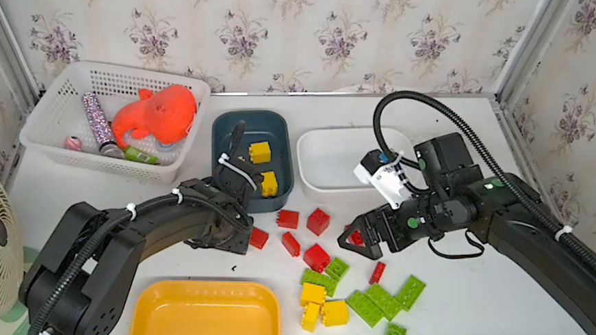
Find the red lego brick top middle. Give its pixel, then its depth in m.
(317, 221), 0.977 m
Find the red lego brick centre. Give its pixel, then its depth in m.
(316, 258), 0.938 m
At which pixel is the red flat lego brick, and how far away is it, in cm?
(288, 241), 96.2 cm
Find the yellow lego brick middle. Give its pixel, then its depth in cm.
(260, 151), 109.6 cm
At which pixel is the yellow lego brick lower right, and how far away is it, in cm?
(332, 314), 86.9 cm
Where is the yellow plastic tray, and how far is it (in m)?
(217, 331), 0.873 m
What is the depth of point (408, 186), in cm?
73.3
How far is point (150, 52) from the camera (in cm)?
120.4
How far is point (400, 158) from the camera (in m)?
0.73
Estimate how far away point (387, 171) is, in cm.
74.3
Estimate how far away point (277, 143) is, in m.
1.11
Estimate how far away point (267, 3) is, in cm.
112.4
